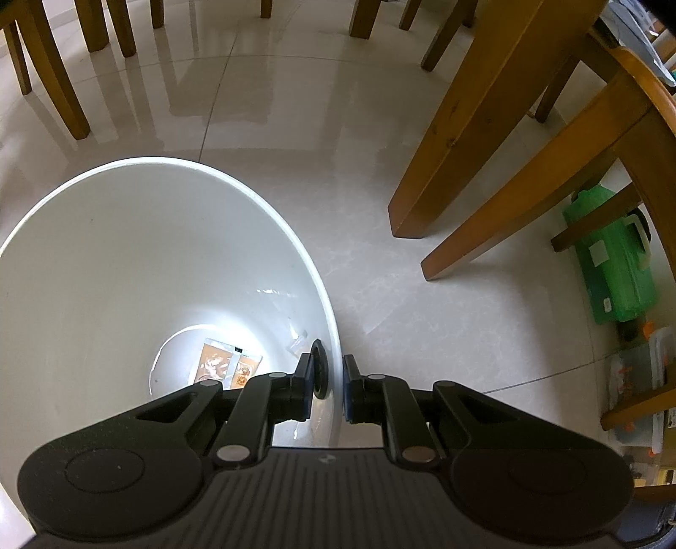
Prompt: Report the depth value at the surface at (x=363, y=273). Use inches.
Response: 17.0 inches

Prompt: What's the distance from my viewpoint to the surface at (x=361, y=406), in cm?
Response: 8.8 centimetres

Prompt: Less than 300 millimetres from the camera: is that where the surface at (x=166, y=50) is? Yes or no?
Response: No

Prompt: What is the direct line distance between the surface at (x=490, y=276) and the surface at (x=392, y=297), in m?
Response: 0.187 metres

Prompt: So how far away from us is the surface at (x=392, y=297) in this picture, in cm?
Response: 42.9 centimetres

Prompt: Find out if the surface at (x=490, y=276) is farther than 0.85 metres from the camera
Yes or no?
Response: No

